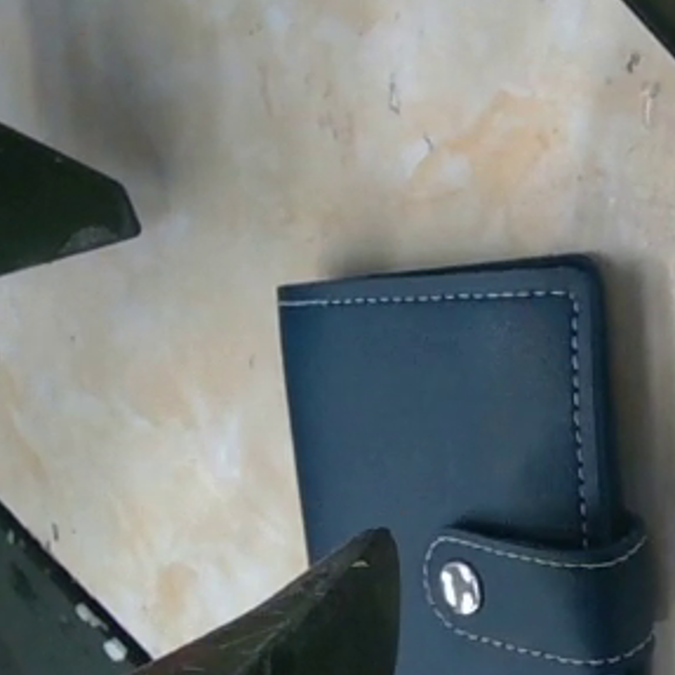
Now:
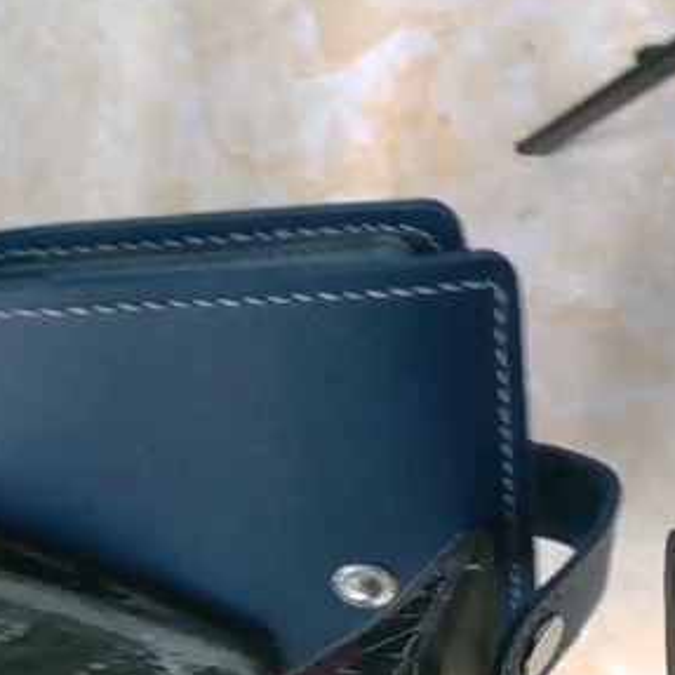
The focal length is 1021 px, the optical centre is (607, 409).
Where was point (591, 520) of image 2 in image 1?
moved
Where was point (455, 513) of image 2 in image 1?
moved
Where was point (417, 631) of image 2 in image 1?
on the gripper
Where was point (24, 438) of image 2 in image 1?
moved
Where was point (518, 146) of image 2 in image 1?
out of view
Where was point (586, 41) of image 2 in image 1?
out of view
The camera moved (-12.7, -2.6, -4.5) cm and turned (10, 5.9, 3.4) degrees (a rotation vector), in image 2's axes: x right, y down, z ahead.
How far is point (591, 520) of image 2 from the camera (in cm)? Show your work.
Match in image 1: it moved, so can't triangulate
Depth: about 16.0 cm
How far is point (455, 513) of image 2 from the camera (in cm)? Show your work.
Match in image 1: it moved, so can't triangulate
Depth: about 14.4 cm
